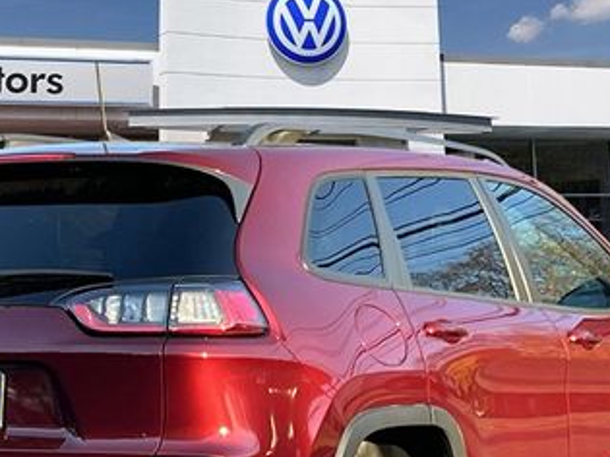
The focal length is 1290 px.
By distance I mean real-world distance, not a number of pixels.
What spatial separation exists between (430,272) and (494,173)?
89cm

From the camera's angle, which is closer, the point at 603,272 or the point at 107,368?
the point at 107,368

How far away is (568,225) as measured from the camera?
18.1ft

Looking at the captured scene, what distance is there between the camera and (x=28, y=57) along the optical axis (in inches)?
933

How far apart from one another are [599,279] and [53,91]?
19240mm

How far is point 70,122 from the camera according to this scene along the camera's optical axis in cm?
2463

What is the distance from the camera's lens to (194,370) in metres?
3.46

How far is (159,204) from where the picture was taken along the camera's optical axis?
3788 mm

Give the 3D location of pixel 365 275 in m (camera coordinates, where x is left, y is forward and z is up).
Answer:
(-0.19, 4.08, -0.15)

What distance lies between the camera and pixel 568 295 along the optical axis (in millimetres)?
5227

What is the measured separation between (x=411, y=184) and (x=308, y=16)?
70.3 ft

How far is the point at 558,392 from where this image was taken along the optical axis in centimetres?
481

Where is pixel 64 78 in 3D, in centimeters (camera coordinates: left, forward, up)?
(443, 2377, 277)

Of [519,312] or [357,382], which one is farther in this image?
[519,312]

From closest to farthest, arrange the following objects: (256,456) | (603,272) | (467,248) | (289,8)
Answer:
1. (256,456)
2. (467,248)
3. (603,272)
4. (289,8)

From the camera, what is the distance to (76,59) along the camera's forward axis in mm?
23877

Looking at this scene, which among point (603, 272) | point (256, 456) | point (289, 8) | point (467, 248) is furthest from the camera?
point (289, 8)

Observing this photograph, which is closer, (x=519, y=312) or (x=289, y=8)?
(x=519, y=312)

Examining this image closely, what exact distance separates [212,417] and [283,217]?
72 cm

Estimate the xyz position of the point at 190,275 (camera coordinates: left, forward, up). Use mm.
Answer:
(320, 3593, -133)

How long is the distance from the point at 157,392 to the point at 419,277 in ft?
3.97

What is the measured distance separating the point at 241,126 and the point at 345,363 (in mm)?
1207

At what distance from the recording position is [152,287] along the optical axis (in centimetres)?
356
